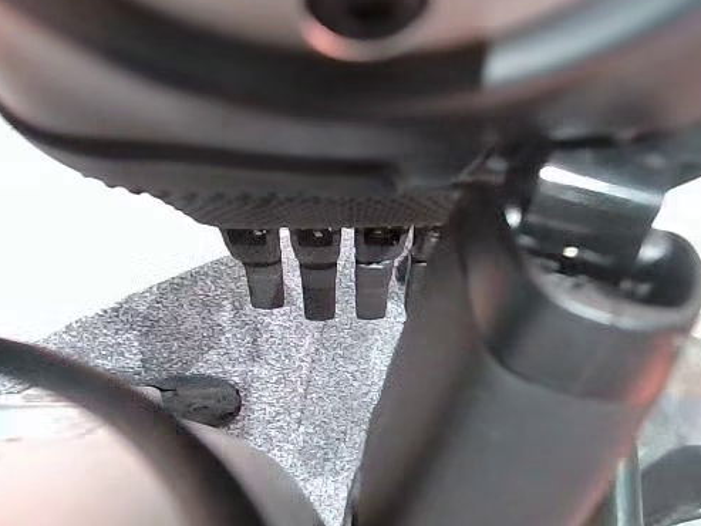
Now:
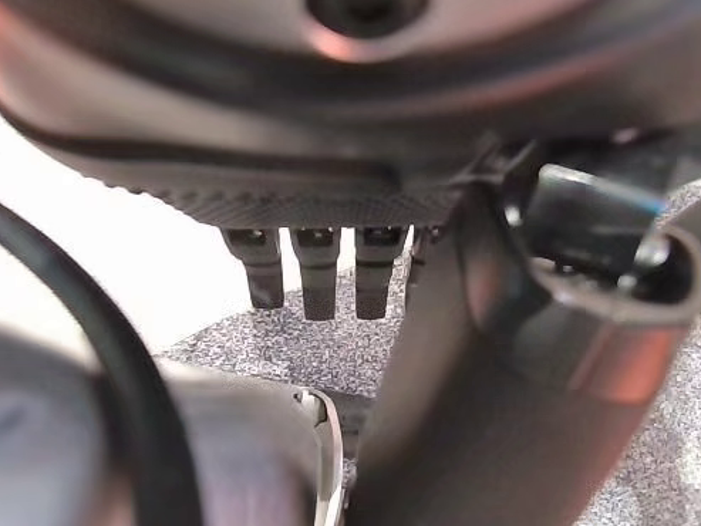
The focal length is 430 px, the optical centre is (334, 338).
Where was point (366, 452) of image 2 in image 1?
on the gripper
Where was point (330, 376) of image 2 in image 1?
[181, 363]
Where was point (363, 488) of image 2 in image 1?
on the gripper
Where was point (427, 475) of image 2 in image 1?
on the gripper
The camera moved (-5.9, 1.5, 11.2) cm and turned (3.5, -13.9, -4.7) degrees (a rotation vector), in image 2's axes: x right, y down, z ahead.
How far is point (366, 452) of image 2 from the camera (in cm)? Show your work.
Same point in image 1: it moves with the camera, so can't triangulate
Depth ≈ 8.4 cm
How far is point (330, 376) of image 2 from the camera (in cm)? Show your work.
Same point in image 1: (181, 363)
Lens distortion: small
Corrected for the turn = (181, 363) rotated by (-3.5, 13.9, 4.7) degrees = (288, 380)
Shift in x = 288 - 330 = -42 px
Pixels from centre = 288 - 334 = -46 px
Depth = (focal length · move right - pixels from centre · move ahead) / shift = (430 · (-5.9) - (-46) · 11.2) / (-42) = (-2537 - (-515.2)) / (-42) = -2021.8 / (-42) = 48.1 cm
